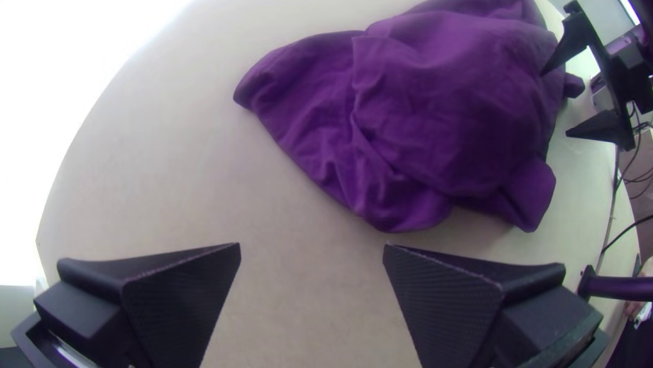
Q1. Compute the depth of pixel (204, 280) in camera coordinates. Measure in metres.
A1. 0.073 metres

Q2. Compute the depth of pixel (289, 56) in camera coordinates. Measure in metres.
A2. 0.204 metres

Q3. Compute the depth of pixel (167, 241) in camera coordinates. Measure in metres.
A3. 0.198 metres

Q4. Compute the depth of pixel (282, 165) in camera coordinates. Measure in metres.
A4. 0.208 metres

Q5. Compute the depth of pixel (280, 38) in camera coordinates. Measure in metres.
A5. 0.241 metres

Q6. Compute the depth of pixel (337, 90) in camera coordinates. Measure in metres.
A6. 0.207 metres

